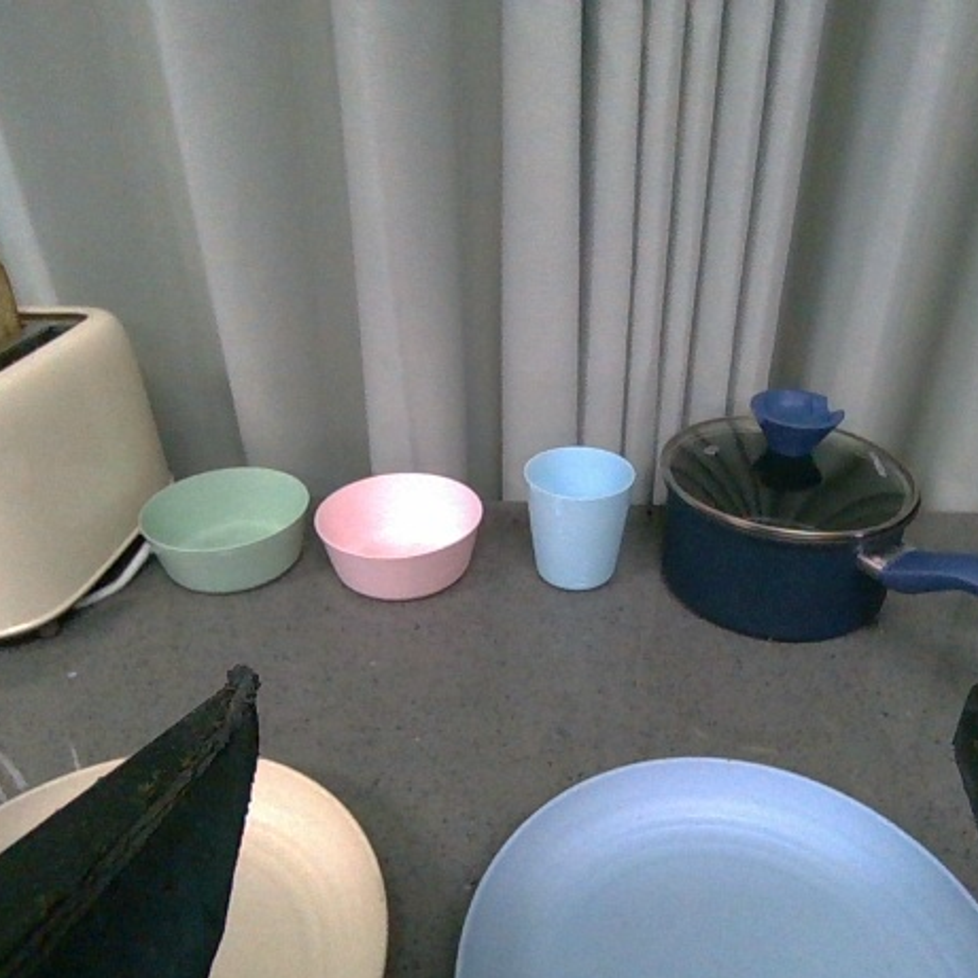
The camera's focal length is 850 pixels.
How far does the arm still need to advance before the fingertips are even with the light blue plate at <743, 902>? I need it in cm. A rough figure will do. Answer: 17 centimetres
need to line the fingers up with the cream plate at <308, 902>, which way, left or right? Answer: left
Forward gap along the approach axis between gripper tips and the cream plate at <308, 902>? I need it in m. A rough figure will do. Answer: 0.16 metres
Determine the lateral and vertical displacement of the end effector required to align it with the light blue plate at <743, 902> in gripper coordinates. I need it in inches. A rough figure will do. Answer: right by 3 inches, then down by 11 inches
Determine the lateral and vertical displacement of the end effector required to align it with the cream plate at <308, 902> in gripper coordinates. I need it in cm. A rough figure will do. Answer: left by 11 centimetres, then down by 26 centimetres
